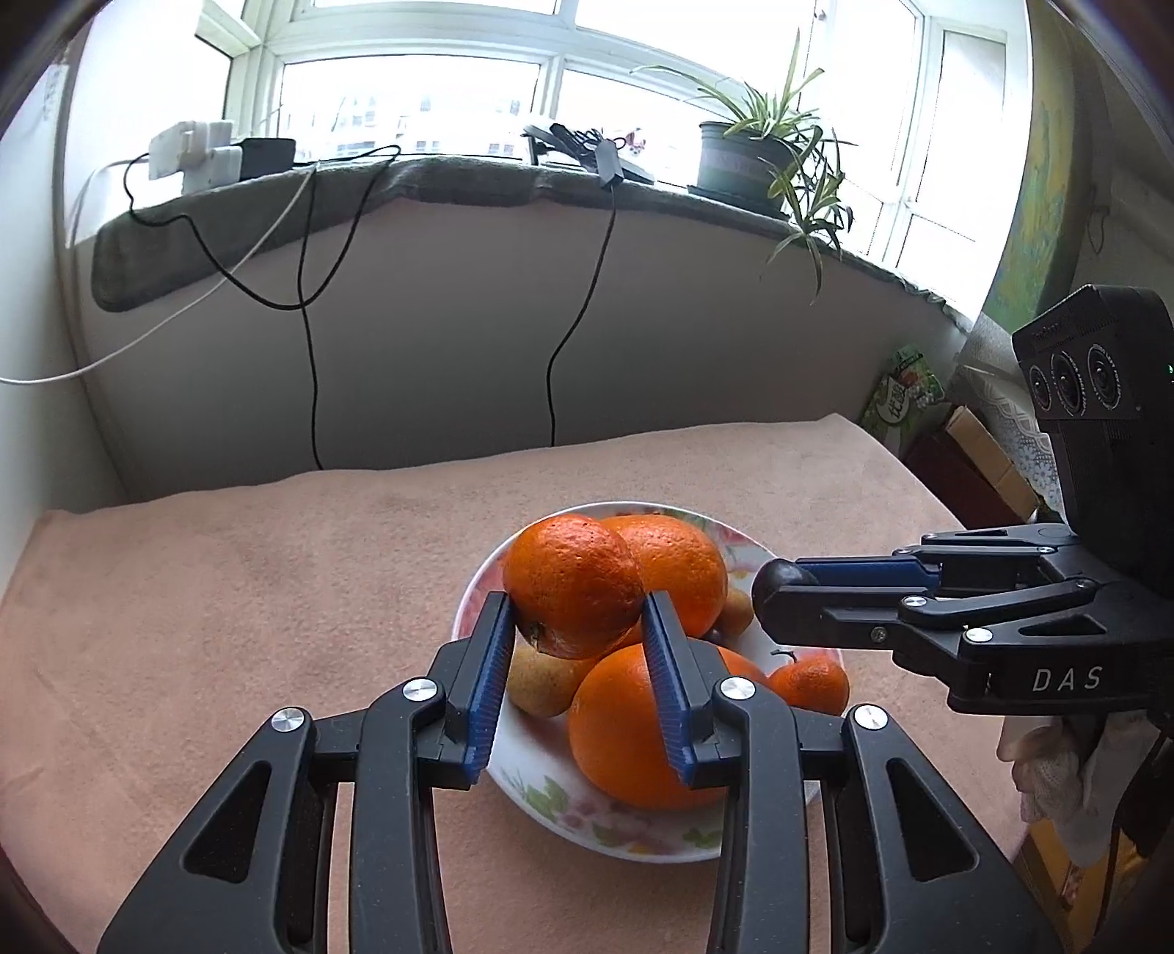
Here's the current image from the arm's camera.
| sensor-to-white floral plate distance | 13.9 centimetres |
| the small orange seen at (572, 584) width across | 3.3 centimetres |
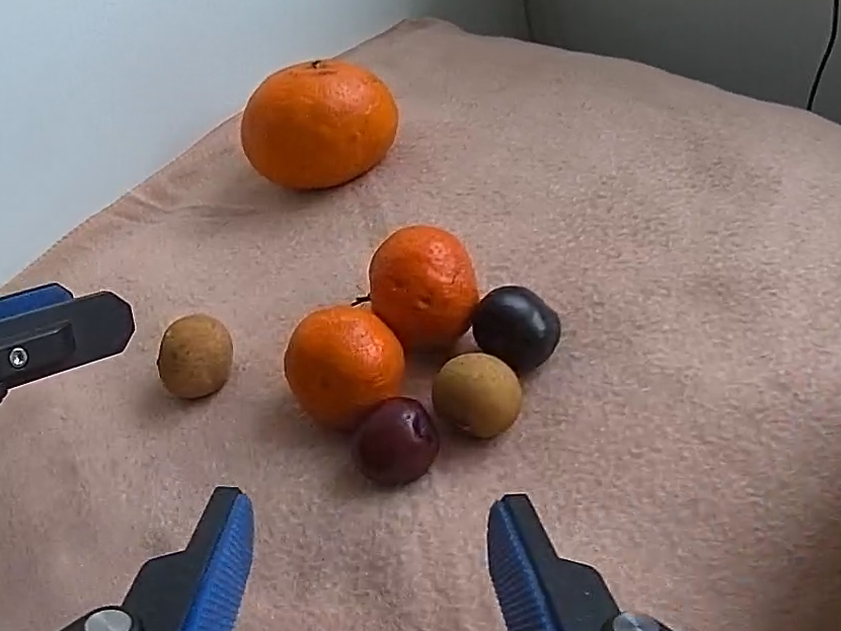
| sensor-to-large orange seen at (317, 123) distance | 25.8 centimetres |
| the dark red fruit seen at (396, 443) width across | 2.5 centimetres |
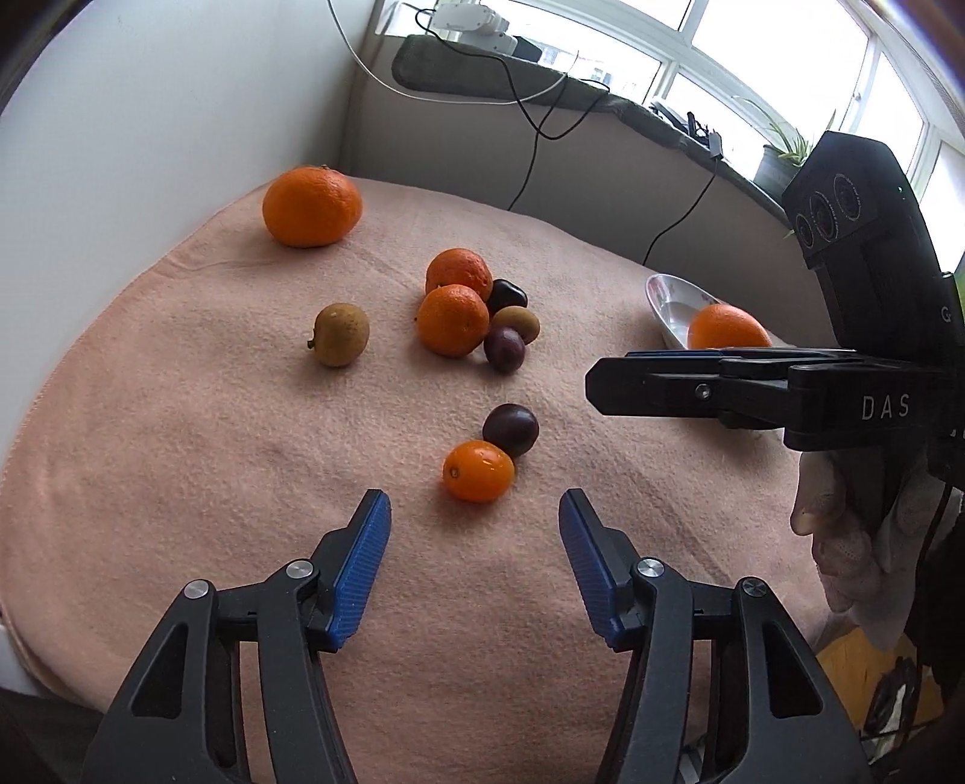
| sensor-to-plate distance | 30.2 centimetres |
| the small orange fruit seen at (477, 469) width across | 2.5 centimetres |
